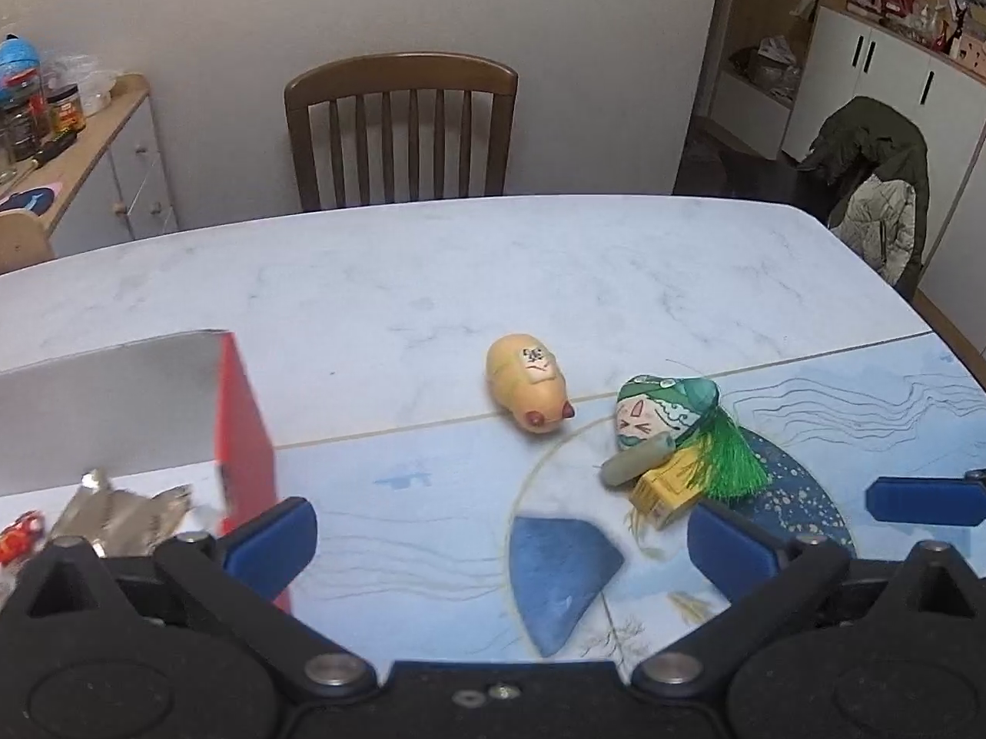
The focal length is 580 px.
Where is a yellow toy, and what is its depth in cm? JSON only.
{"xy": [524, 375], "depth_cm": 37.1}
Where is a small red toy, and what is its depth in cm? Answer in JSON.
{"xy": [24, 527], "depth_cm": 26.7}
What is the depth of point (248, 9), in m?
0.859
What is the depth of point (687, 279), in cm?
54.4
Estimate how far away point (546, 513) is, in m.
0.349
